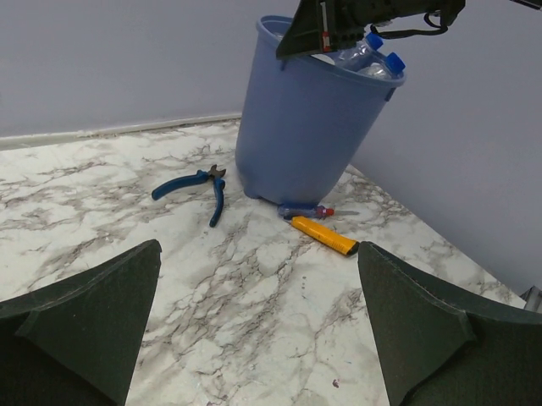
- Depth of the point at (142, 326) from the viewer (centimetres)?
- 12.9 cm
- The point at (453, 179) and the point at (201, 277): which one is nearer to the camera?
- the point at (201, 277)
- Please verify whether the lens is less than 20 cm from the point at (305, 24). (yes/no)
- no
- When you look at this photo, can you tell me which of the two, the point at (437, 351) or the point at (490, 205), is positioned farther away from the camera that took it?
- the point at (490, 205)
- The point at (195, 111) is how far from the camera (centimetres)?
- 77.5 cm
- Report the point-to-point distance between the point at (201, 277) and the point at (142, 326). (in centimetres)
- 33.2 cm
